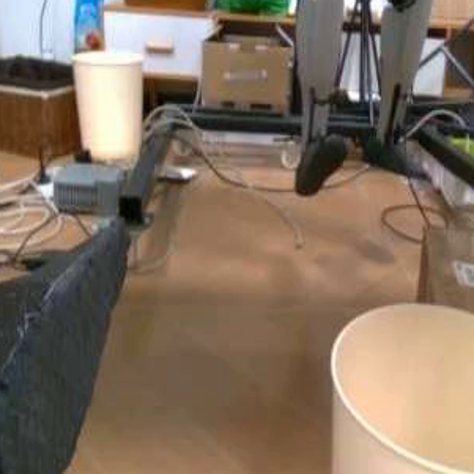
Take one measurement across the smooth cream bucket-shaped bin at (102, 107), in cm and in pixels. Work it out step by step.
Real size ≈ 21.2 cm
Edge pixels: (77, 107), (140, 107)
Size in the image = 140 - 77 = 63 px
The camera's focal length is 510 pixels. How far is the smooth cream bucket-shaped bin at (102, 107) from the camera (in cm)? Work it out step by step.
Depth = focal length * real size / size in the image = 510 * 21.2 / 63 = 171.6 cm
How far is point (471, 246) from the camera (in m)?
0.87
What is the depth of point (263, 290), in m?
1.19
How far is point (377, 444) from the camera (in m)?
0.41
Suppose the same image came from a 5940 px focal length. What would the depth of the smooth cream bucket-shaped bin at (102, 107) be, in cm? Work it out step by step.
Depth = focal length * real size / size in the image = 5940 * 21.2 / 63 = 1998.9 cm
